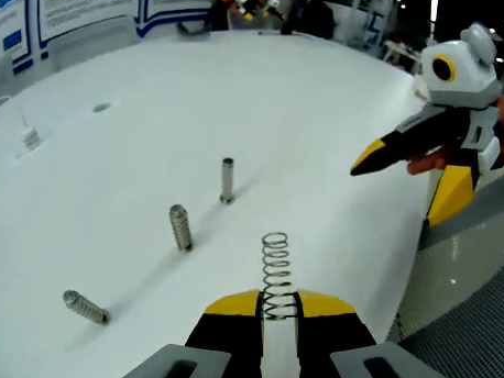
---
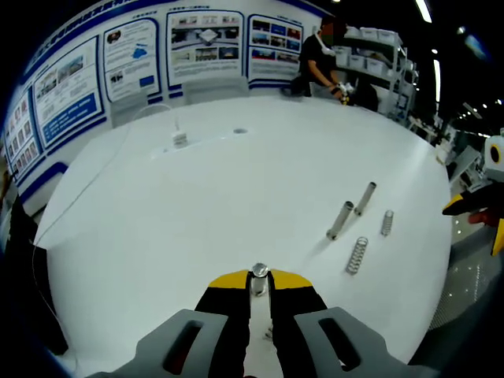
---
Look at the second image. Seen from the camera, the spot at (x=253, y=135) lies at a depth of 434 mm.
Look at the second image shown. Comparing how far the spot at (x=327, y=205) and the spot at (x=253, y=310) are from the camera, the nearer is the spot at (x=253, y=310).
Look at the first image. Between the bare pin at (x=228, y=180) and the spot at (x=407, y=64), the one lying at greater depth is the spot at (x=407, y=64).
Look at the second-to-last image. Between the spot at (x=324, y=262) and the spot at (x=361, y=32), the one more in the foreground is the spot at (x=324, y=262).
